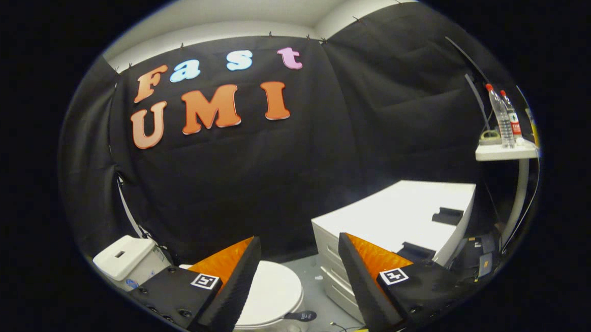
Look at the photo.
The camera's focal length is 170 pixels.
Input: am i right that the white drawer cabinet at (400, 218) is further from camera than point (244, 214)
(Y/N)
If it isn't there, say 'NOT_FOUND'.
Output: N
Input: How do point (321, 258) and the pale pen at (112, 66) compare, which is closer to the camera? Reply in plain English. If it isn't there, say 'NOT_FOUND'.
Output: NOT_FOUND
